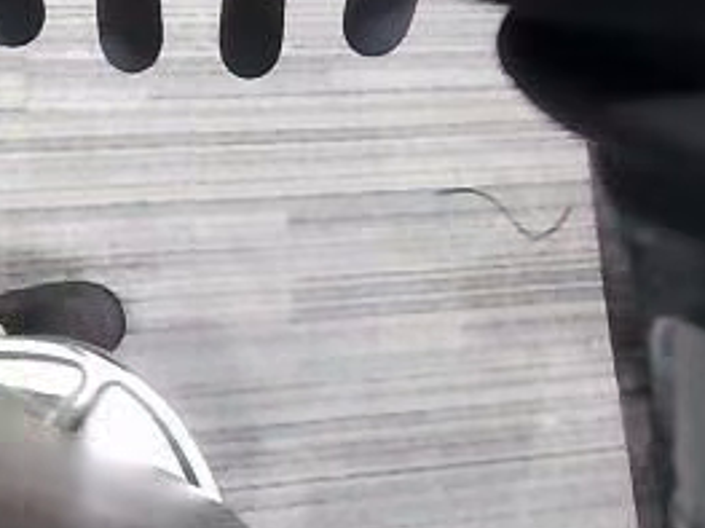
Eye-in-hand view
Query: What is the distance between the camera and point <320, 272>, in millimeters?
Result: 604 mm from the camera.
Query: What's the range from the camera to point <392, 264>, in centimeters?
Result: The depth is 62.2 cm.
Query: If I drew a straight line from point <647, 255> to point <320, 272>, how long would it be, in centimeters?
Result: About 52.6 cm, straight-line.
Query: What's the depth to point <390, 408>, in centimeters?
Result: 61.0 cm, roughly.
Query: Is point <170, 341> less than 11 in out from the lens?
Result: no
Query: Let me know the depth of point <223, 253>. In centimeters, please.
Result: 58.2 cm.
